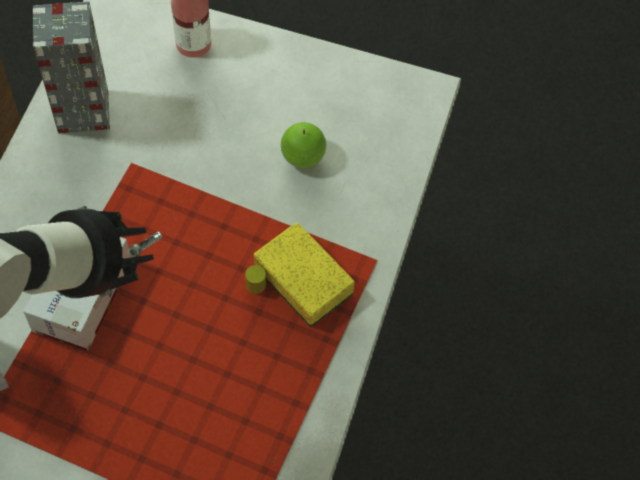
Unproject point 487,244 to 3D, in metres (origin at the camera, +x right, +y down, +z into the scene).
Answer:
(0.341, 0.009, 2.559)

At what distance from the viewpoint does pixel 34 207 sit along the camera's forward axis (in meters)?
1.605

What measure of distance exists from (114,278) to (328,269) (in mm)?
402

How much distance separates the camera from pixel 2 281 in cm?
106.0

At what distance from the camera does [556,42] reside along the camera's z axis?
110.38 inches

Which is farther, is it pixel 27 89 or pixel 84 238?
pixel 27 89

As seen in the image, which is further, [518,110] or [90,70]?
[518,110]

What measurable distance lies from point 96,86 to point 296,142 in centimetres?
26.1

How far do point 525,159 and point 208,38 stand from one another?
1122 millimetres

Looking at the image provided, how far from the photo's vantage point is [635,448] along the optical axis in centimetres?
236.4

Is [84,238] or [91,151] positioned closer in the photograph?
[84,238]

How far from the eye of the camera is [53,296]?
1.480 m

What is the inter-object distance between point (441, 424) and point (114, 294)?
1.003 metres

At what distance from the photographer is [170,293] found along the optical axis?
5.088 ft

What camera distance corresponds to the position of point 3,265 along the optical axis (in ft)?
3.434

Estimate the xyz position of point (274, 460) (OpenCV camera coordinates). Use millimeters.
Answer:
(-53, 255, 1455)

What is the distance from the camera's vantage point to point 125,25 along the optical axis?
1.744 m
